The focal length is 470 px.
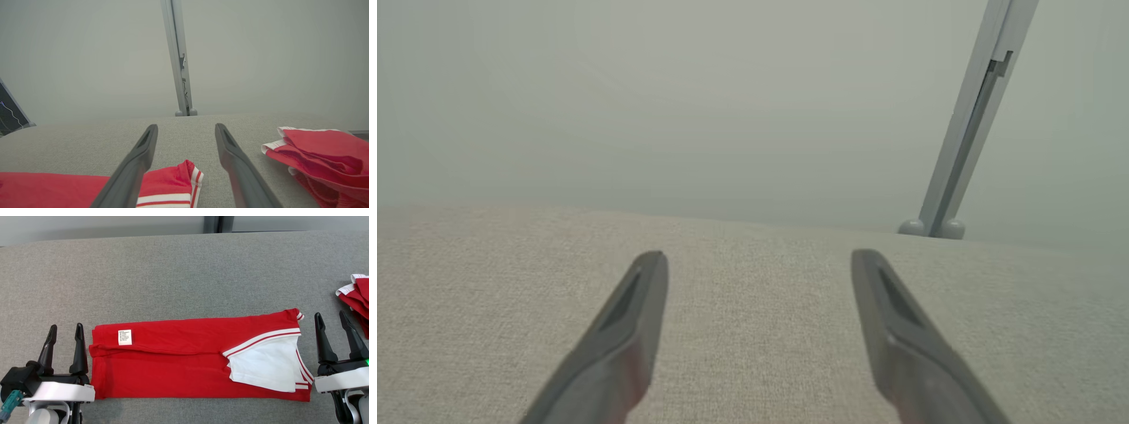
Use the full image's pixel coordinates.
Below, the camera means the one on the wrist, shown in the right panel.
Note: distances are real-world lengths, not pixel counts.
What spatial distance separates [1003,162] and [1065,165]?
101mm

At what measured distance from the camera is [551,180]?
685 millimetres

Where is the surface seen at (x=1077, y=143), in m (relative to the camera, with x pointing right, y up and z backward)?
(0.495, 0.104, -0.682)

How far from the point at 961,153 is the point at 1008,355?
0.481 meters

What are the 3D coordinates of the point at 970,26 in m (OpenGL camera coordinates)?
(0.288, 0.246, -0.604)

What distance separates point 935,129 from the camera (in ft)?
2.186

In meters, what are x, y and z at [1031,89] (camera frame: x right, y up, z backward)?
(0.398, 0.175, -0.646)

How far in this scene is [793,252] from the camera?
1.195 feet

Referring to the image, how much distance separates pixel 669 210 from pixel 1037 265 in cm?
49.6

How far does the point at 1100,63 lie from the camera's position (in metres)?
0.628

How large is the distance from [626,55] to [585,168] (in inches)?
6.86

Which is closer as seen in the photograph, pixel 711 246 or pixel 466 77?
pixel 711 246

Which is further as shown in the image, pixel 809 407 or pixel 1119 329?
pixel 1119 329

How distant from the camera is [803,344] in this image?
267 millimetres

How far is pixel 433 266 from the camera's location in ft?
1.033

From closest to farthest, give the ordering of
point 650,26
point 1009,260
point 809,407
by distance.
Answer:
point 809,407 → point 1009,260 → point 650,26

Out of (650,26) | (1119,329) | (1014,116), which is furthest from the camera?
(1014,116)

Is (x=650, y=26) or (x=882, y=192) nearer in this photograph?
(x=650, y=26)

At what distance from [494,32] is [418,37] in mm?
97

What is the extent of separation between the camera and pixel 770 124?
0.657m

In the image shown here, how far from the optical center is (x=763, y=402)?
0.750 feet

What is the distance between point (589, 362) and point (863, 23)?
614 mm

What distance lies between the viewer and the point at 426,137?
65.0cm
